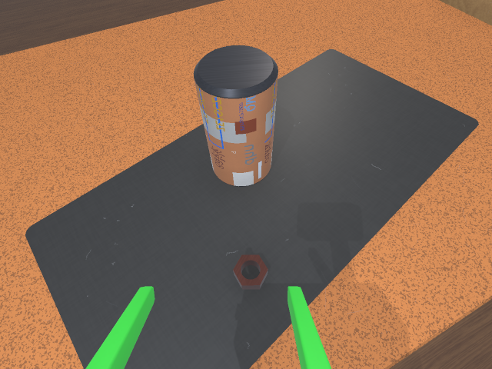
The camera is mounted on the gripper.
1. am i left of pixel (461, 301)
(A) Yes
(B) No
(A) Yes
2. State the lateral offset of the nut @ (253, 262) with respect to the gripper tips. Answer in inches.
0.6 in to the right.
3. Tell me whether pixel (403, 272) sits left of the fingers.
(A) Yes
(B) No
(B) No
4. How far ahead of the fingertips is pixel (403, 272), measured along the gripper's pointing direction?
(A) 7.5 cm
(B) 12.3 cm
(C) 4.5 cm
(B) 12.3 cm
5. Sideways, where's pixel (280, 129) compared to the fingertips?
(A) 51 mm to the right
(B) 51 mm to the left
(A) 51 mm to the right
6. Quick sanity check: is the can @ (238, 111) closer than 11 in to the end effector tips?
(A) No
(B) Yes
(B) Yes
